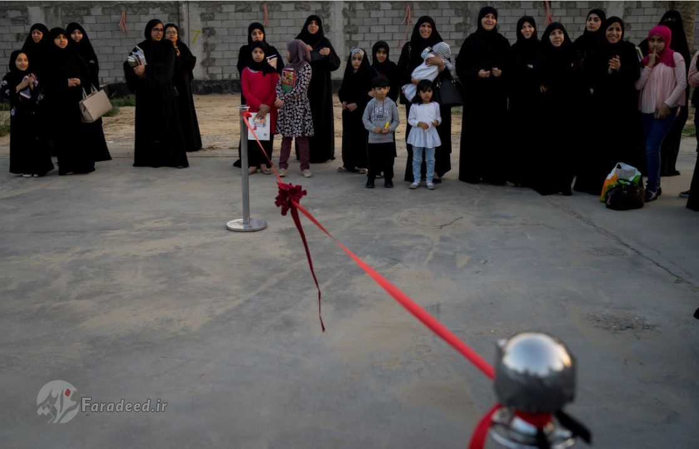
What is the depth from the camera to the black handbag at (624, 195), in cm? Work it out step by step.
Edge pixels: (604, 197), (644, 197)
Actual span across the view ≈ 36.6 cm
Span in the image = 644 - 604 = 40 px
Focal length ≈ 690 px
Distance from the camera = focal length × actual span / span in the image = 690 × 36.6 / 40 = 631.4 cm
